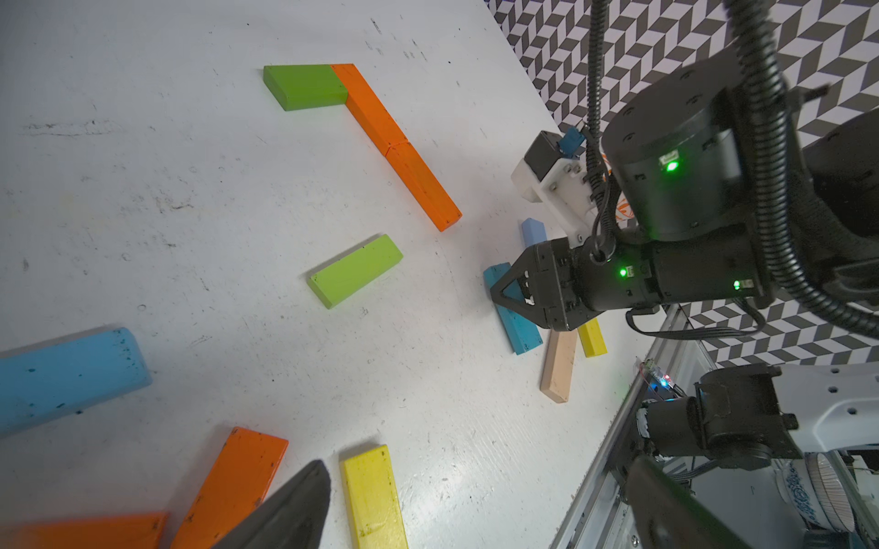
how much distance between gripper fingers and the orange strip near (381, 123)
In centimeters, please.
=> 30.9
Homework: in the wrist camera image, how far above or below the gripper axis is the back green block near (303, 85)? In centimeters, please. Positive means up.
=> 11.9
Before grasping the back green block near (303, 85), should you move the gripper right?
=> no
